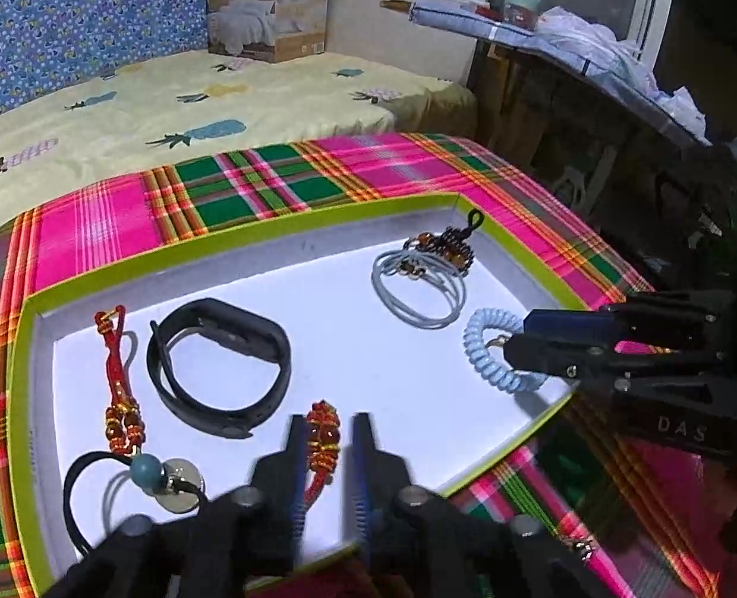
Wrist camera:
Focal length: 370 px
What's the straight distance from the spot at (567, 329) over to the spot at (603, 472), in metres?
0.082m.
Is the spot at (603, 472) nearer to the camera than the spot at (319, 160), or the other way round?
The spot at (603, 472).
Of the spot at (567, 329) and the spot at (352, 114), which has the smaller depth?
The spot at (567, 329).
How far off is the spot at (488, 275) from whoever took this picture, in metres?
0.244m.
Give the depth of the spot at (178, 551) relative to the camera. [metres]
0.057m.
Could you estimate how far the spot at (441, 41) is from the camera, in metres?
1.041m.
